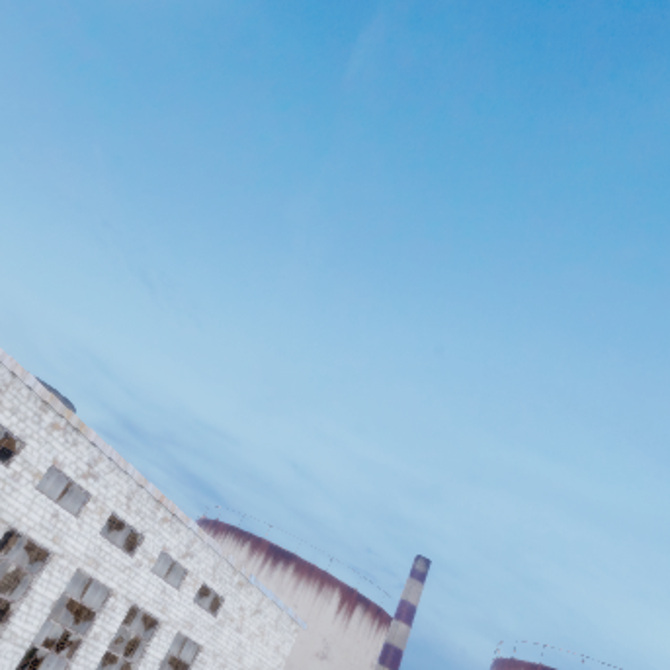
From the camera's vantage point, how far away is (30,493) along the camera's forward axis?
23917 mm

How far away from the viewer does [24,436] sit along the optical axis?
76.1ft

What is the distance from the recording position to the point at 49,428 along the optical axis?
24120 millimetres

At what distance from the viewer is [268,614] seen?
41.4 meters

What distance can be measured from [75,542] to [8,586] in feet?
70.1

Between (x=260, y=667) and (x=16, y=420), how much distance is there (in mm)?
26480

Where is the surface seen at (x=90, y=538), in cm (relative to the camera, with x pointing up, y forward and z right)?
(-854, 2709, -1065)

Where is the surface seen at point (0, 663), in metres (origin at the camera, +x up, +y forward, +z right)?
(-12.31, 24.27, -12.86)

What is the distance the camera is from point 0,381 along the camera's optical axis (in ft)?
71.7

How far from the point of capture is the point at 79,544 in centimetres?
2657

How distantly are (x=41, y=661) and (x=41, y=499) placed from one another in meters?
16.6

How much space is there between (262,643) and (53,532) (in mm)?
20582

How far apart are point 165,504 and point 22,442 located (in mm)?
9004

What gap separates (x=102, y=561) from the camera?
27.9m

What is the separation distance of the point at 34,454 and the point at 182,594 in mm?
13418

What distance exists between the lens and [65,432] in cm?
2483

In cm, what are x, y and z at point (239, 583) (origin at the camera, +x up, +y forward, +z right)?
(-1409, 3782, -586)

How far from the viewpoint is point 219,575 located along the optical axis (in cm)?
3596
